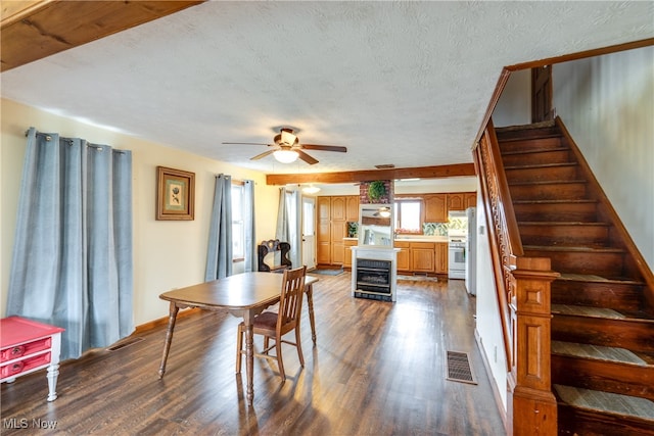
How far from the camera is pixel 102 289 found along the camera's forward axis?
3002 mm

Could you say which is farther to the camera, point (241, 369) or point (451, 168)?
point (451, 168)

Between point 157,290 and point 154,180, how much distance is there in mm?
1420

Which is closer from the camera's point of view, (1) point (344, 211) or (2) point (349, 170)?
(2) point (349, 170)

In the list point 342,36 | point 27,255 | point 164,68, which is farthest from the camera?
point 27,255

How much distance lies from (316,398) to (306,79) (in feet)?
7.69

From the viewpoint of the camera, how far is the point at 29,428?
76.0 inches

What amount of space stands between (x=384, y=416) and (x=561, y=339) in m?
1.33

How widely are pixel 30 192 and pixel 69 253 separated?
609 millimetres

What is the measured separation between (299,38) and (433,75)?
36.2 inches

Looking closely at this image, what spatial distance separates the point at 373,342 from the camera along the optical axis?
339cm

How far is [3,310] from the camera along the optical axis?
8.13 ft

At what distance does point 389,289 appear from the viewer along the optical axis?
525cm

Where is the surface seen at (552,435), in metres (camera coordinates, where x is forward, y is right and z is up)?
(1.62, 1.23, -1.19)

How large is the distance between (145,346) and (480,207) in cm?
391

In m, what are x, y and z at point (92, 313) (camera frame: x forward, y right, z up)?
(2.98, -2.36, -0.96)

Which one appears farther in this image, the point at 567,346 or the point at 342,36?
the point at 567,346

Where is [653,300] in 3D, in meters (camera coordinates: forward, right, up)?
(1.98, 2.18, -0.55)

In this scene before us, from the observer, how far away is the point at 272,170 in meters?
5.58

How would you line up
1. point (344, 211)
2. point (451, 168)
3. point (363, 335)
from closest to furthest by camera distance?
point (363, 335) < point (451, 168) < point (344, 211)

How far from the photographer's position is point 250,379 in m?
2.23

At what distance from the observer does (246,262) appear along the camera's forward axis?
17.4ft

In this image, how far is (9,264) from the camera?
251 centimetres
